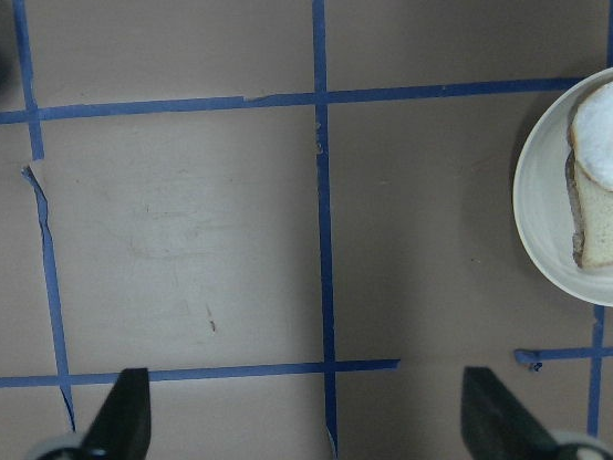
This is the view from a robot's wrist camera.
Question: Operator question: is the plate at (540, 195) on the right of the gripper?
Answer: yep

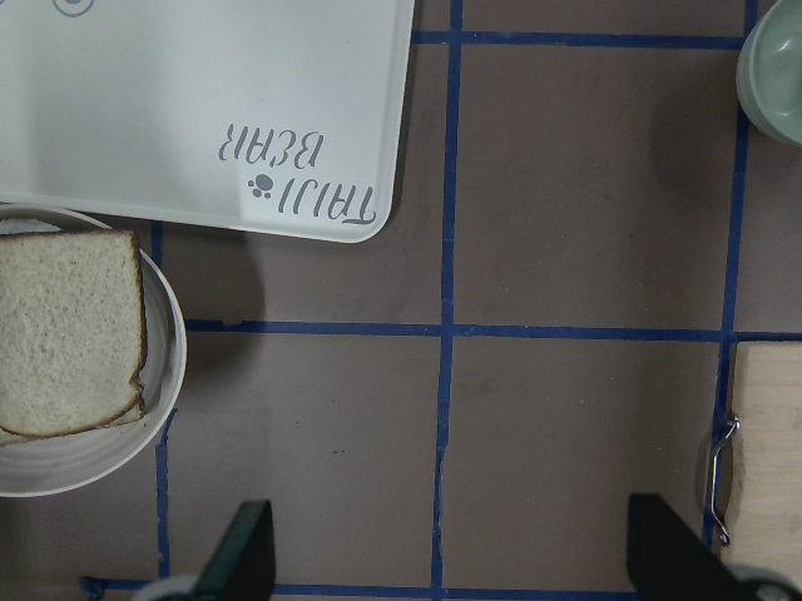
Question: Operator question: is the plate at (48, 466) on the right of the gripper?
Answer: nope

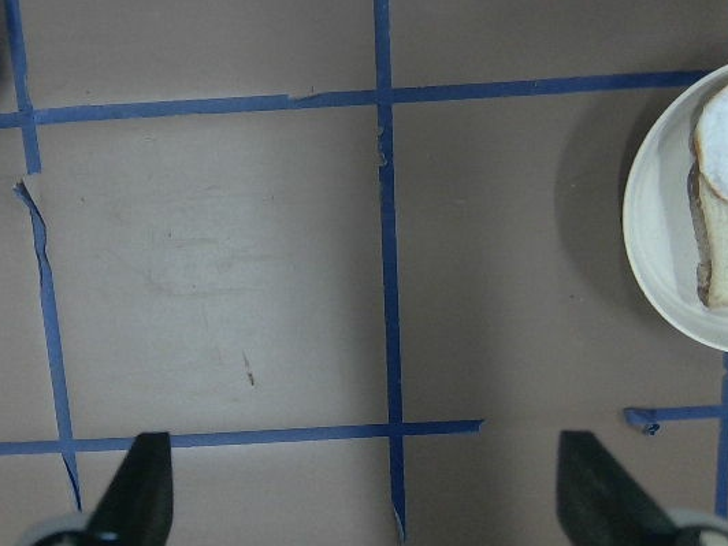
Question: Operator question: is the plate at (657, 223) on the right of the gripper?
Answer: yep

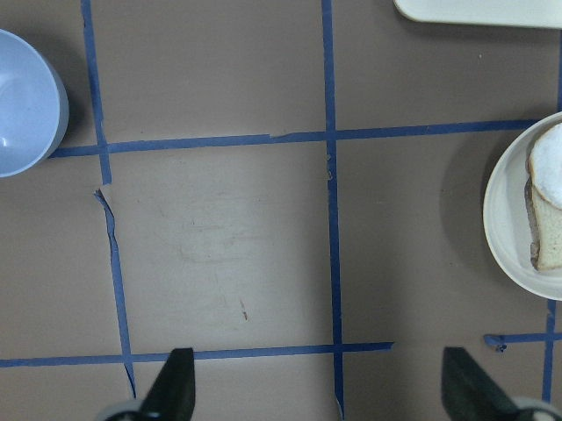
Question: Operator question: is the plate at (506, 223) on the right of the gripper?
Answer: yep

